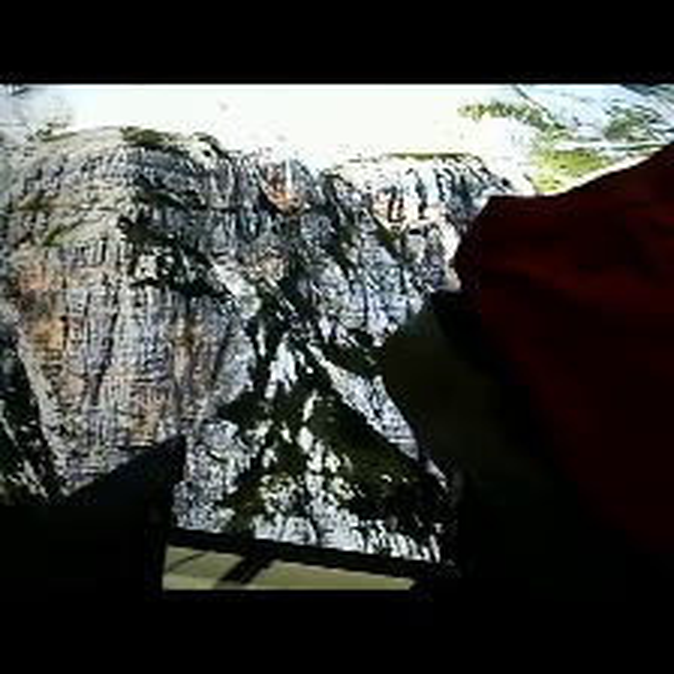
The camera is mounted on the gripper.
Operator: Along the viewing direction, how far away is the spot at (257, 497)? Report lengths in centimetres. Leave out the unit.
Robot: 53.3
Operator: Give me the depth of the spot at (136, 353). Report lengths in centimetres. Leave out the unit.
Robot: 55.6
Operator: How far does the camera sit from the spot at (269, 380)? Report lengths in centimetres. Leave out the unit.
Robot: 53.9
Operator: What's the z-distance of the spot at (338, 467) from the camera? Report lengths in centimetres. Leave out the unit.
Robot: 52.4
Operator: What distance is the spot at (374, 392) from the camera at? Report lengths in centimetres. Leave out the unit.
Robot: 52.3
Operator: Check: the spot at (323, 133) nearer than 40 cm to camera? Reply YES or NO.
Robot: NO
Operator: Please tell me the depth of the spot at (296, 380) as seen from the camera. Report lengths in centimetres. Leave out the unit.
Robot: 53.6
